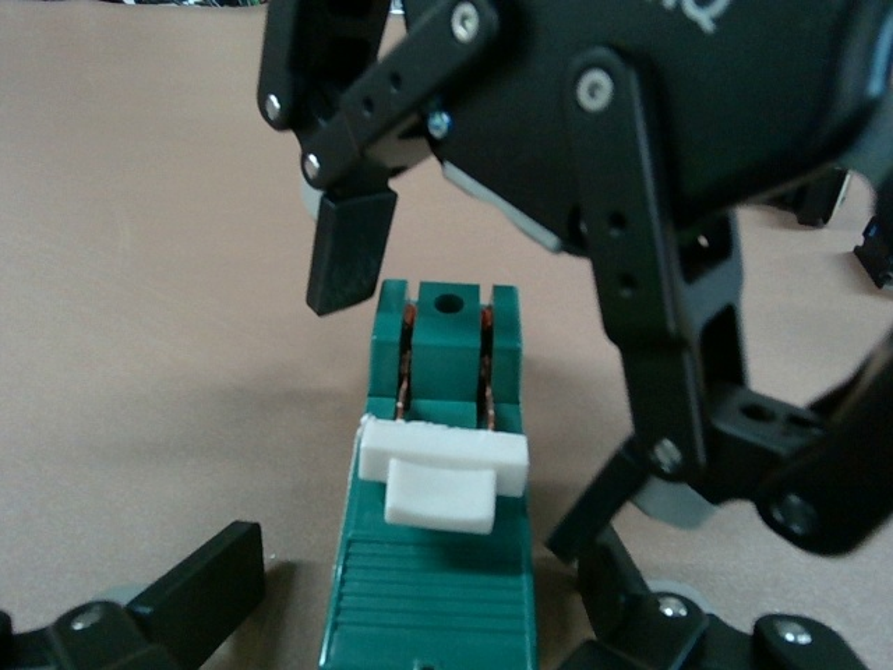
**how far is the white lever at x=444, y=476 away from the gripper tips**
6.0 centimetres

